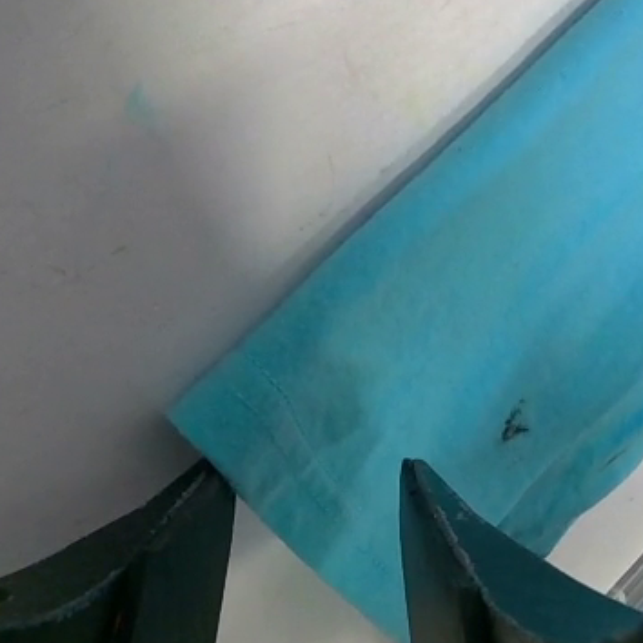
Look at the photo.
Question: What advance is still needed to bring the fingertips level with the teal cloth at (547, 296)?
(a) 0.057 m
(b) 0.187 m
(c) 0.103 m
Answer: (a) 0.057 m

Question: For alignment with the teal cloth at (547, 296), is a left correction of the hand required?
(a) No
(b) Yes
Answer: (a) No

